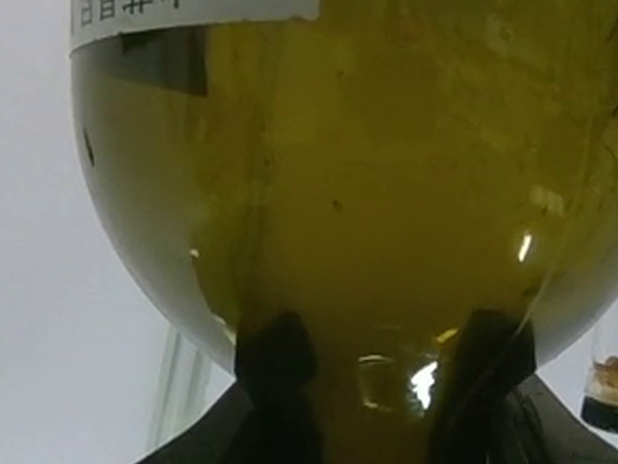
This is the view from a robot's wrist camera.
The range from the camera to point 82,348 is 76.3 centimetres.
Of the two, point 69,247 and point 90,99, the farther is point 69,247.
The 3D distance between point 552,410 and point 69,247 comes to 66.8 centimetres.
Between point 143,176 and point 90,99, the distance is 1.1 centimetres.
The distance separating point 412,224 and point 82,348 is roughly 70.3 centimetres.
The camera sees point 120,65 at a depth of 9.8 centimetres.
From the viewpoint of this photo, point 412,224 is 9.5 centimetres away.
